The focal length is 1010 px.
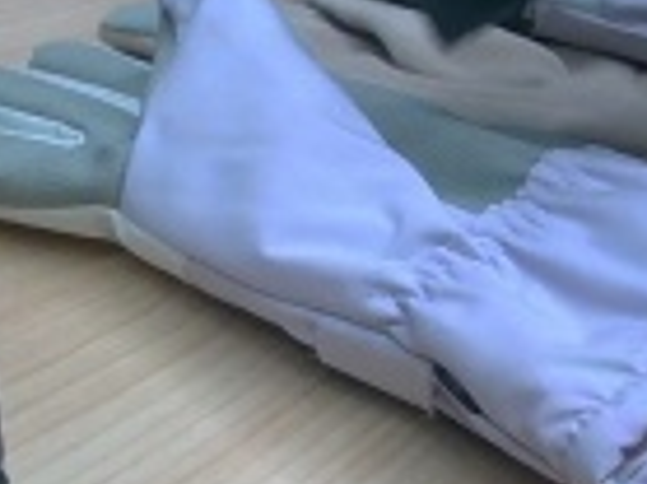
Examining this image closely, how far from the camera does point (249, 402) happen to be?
208mm

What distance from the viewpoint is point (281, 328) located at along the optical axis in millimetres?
230

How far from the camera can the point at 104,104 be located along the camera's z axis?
27.3cm

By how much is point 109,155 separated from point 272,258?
0.207 ft

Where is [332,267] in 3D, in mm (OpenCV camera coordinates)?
(2, 5, 196)

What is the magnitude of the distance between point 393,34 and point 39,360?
0.173 metres

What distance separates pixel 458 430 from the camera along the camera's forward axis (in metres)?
0.199

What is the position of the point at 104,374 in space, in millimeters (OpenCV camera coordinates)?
(-46, 28, 217)

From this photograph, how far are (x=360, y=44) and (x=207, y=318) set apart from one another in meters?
0.147

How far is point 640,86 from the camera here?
319 mm

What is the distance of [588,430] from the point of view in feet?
0.516

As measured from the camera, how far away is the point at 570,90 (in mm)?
315

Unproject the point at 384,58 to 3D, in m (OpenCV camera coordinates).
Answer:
(0.021, -0.062, 0.341)

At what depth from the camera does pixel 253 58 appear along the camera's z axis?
239 mm

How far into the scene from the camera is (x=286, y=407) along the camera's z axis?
206 mm
